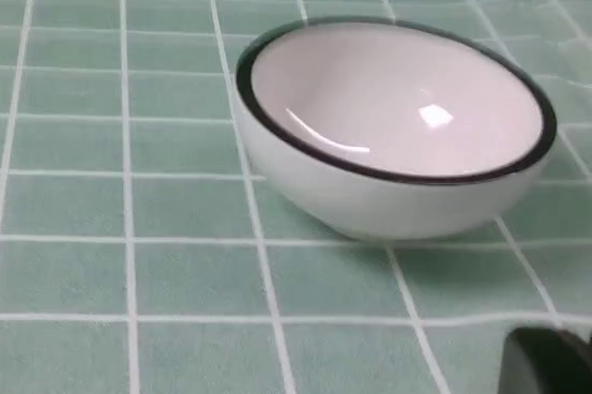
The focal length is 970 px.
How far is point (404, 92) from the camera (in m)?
0.384
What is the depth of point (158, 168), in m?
0.382
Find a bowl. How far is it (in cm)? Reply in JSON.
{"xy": [395, 125], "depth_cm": 38.0}
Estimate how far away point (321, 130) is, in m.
0.370
